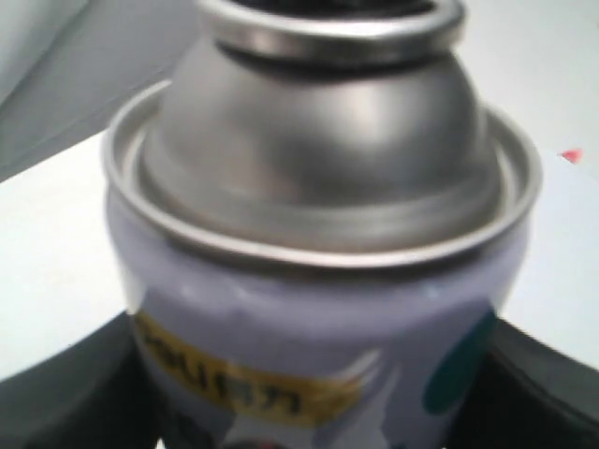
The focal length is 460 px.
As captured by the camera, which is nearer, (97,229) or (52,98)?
(97,229)

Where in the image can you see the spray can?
[318,282]

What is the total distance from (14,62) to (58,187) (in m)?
0.288

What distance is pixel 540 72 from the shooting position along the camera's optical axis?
0.409 metres

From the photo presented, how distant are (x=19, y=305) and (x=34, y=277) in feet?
0.078

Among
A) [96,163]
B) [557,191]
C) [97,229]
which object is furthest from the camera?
[96,163]

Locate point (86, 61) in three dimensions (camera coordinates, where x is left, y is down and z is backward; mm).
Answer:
(299, -201, -657)

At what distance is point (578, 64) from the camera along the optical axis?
0.407 meters

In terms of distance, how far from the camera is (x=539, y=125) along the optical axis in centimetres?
37.3

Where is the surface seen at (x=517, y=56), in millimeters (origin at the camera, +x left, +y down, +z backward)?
(-201, -135, -427)

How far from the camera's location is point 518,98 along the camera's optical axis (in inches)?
15.57

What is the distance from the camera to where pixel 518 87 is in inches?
15.86

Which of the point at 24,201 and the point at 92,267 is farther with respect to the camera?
the point at 24,201

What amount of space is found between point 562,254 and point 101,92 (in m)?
0.644

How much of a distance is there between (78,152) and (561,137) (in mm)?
425

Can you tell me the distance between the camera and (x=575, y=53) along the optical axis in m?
0.415

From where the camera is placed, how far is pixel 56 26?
60.5cm

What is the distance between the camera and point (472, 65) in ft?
1.409
